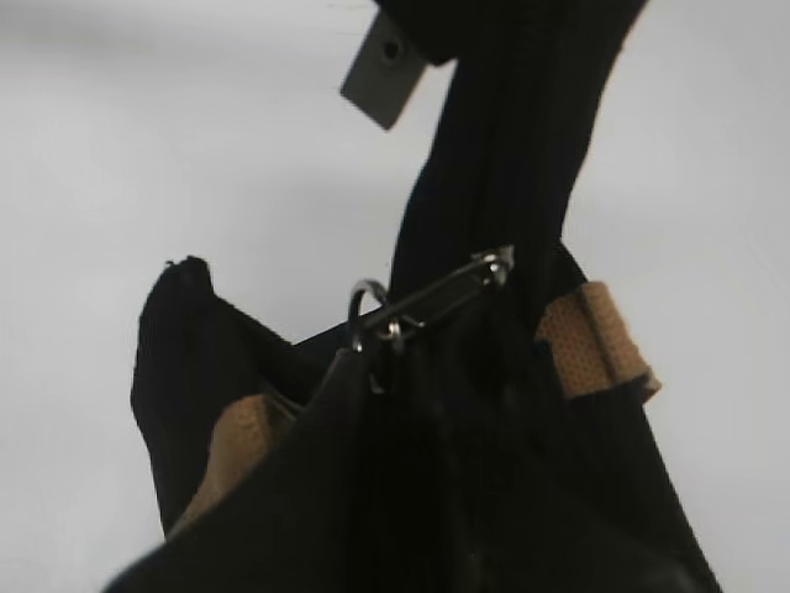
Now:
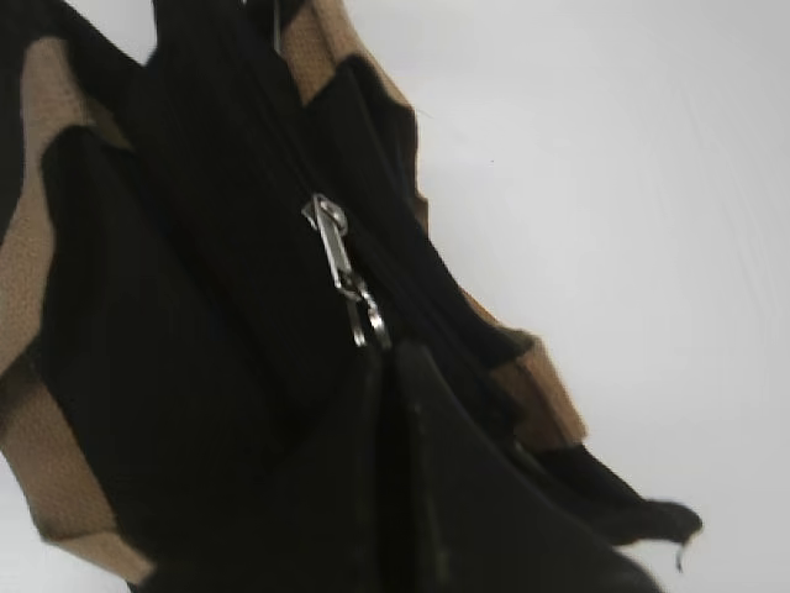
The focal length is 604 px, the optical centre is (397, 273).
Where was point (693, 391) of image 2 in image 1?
out of view
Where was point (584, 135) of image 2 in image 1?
[748, 312]
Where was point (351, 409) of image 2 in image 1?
on the gripper
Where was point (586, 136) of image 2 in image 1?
[751, 314]
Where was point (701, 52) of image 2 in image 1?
out of view
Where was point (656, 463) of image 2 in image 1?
out of view
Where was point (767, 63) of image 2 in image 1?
out of view
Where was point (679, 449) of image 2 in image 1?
out of view
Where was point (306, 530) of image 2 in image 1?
on the gripper
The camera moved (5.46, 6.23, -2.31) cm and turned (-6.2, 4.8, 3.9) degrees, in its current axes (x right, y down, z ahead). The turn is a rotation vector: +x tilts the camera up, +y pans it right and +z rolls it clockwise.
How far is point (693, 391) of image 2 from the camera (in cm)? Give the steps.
Match in image 1: out of view, so can't triangulate
Depth: about 35.9 cm
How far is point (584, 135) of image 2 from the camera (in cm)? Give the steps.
Match in image 1: (748, 312)
Lens distortion: small
With the camera's turn undone = (748, 312) rotated by (6.2, -4.8, -3.9) degrees = (683, 225)
Disparity in x = 683 - 584 = 99 px
Pixels from centre = 683 - 397 = 286 px
Depth = (focal length * move right - pixels from centre * move ahead) / disparity = (604 * 5.46 - 286 * (-2.31)) / 99 = (3297.84 - (-660.66)) / 99 = 3958.5 / 99 = 40.0 cm
